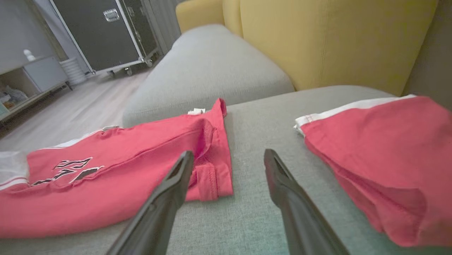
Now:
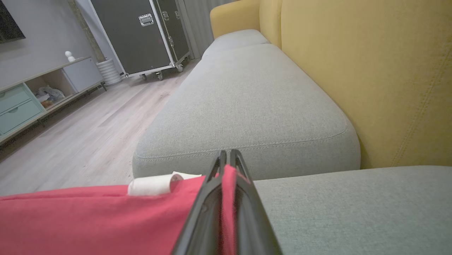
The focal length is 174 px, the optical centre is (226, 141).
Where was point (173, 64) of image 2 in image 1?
[142, 59]
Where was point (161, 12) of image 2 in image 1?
[127, 7]
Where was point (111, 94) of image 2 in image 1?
[78, 93]
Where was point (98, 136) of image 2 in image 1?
[72, 129]
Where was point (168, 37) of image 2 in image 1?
[135, 32]
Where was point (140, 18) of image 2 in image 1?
[104, 14]
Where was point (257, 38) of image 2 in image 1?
[222, 30]
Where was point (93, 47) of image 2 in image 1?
[54, 45]
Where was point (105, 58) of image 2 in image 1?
[68, 56]
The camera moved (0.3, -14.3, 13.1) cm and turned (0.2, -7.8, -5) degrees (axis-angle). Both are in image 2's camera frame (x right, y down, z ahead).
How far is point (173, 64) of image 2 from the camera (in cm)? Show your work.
In image 1: (142, 59)
Lens distortion: small
Without the rotation = (142, 59) rotated by (-0.2, 7.8, 5) degrees = (177, 58)
Shift in y = 58 - 64 = -6 px, too small to triangulate
Estimated depth ≈ 222.6 cm
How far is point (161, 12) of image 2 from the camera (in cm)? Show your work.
In image 1: (127, 7)
Lens distortion: small
Without the rotation = (127, 7) rotated by (-0.2, 7.8, 5) degrees = (167, 9)
Shift in x = 167 - 161 = 6 px, too small to triangulate
Estimated depth ≈ 202.8 cm
